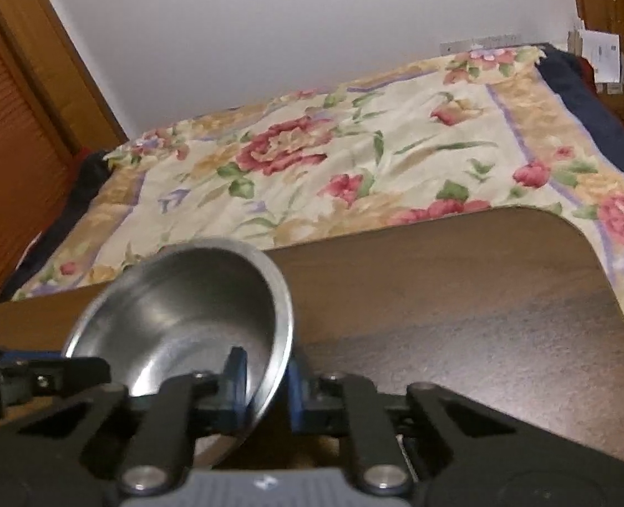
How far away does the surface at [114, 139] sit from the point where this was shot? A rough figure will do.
2.08 m
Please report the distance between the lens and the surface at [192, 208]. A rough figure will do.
0.93 m
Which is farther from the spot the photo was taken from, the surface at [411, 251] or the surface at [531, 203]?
The surface at [531, 203]
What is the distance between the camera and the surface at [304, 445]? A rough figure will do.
0.17 m
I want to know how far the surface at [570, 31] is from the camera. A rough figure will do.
1.39 m
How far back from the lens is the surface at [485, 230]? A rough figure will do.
0.22 m
